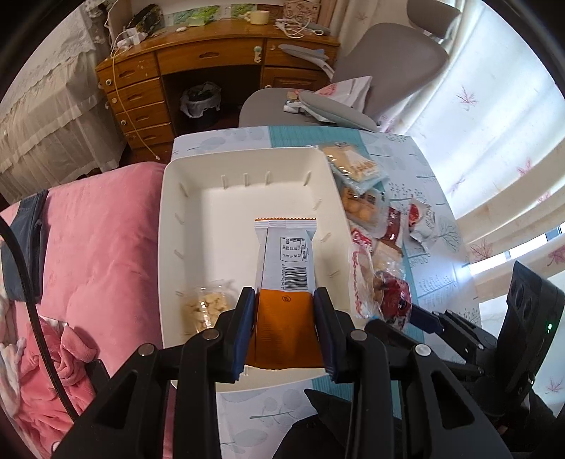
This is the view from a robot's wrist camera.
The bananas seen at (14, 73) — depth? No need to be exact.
I can't see the bananas here.

Find the depth of point (356, 91). No need to be exact.
553 millimeters from the camera.

For this image, determine the depth of point (353, 213). No need to be exact.
About 355 millimeters.

Q: distance between point (422, 268) and the pink blanket seen at (99, 247)? No need to be exact.
I get 769 millimeters.

